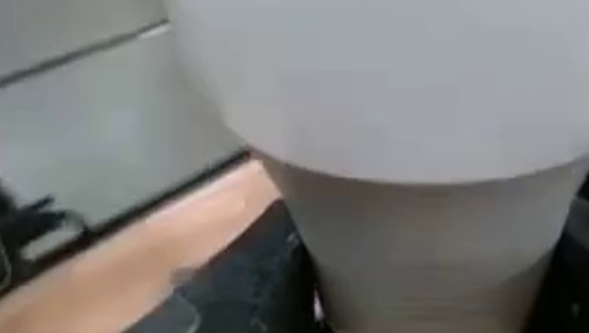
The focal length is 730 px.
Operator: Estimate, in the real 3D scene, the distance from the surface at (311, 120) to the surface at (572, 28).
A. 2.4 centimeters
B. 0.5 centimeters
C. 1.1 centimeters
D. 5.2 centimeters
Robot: A
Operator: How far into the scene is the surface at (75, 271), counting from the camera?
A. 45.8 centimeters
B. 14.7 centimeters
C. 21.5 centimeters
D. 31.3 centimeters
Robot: A
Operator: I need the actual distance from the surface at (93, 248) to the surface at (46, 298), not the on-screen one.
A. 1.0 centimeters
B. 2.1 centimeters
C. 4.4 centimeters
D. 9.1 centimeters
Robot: C
